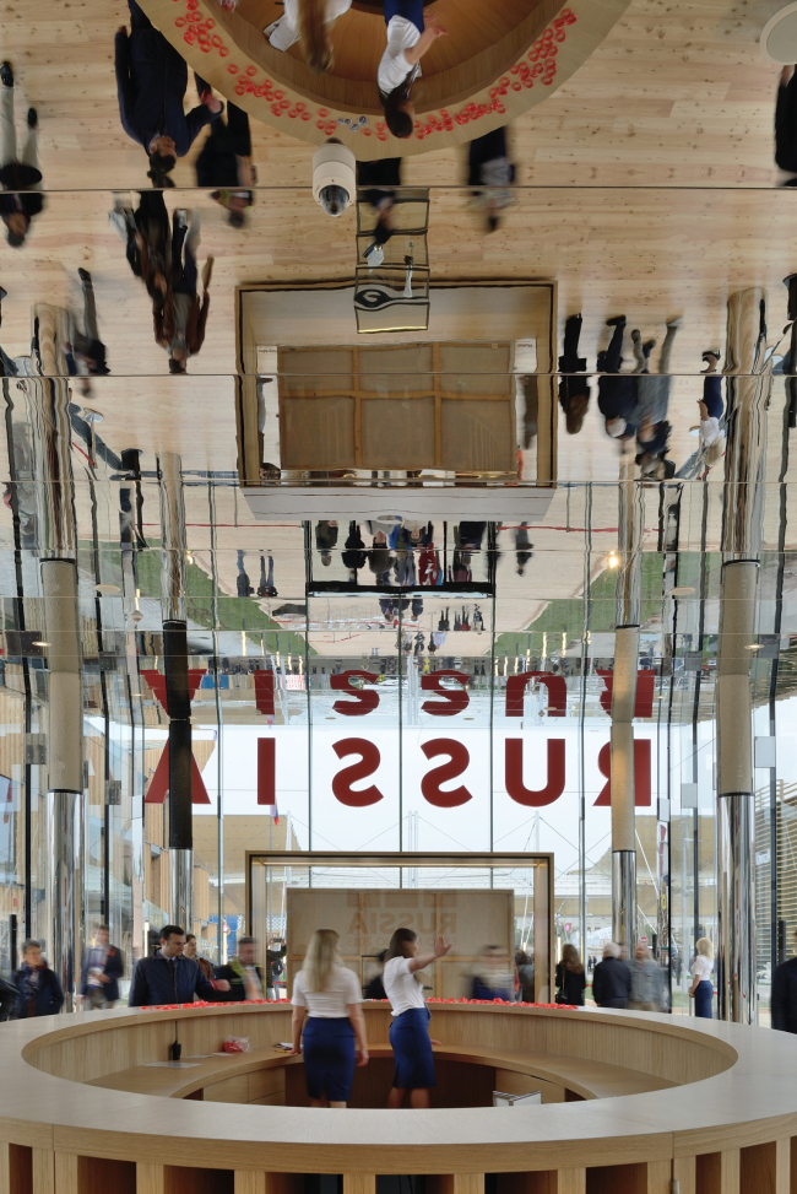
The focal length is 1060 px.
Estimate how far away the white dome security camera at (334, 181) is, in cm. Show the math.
Edges: (334, 138), (334, 216)
True size ≈ 37.8 cm
Size in the image = 216 − 138 = 78 px
Depth = focal length × true size / size in the image = 1060 × 37.8 / 78 = 513.7 cm
